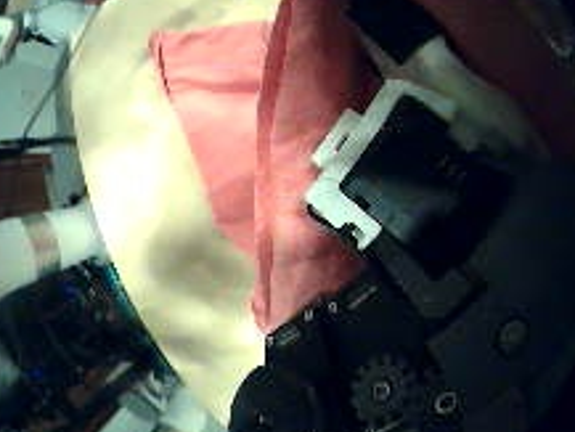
Looking at the surface at (91, 298) and the surface at (221, 152), what sits nearer the lens is the surface at (221, 152).
The camera depth at the surface at (245, 112) is 17.6 cm.
The distance from the surface at (221, 152) to the surface at (245, 112) is 4.7 cm.
The surface at (173, 41) has a depth from the camera of 15.4 cm.
The surface at (86, 255) lies at roughly 22.2 cm from the camera.
The distance from the camera to the surface at (250, 329) comes out to 24.6 cm.
